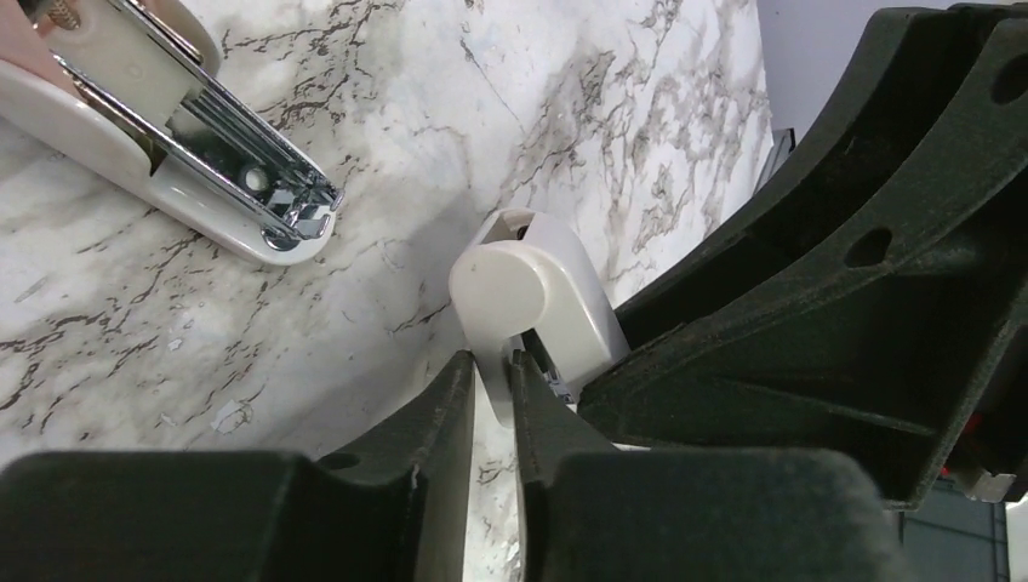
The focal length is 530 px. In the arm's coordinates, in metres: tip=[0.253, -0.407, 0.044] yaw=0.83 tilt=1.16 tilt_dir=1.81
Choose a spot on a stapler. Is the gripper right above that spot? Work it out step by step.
Stapler: pixel (112, 90)
Going straight down, the gripper lands at: (422, 356)
Gap right in the image ≈ -0.087 m
Gap up in the image ≈ 0.052 m
Image right, in the arm's axes = (cos(yaw), sin(yaw)) = (cos(0.83), sin(0.83)) = (0.675, 0.738)
Image up, in the arm's axes = (-sin(yaw), cos(yaw)) = (-0.738, 0.675)
Move = gap right · image right + gap up · image up = -0.087 · (0.675, 0.738) + 0.052 · (-0.738, 0.675) = (-0.097, -0.029) m
Goal = tip + move = (0.253, -0.407) + (-0.097, -0.029) = (0.156, -0.436) m
Length of the move = √((-0.097)² + (-0.029)²) = 0.101 m
Lined up (within 0.02 m)? 0.101 ≥ 0.02, so no
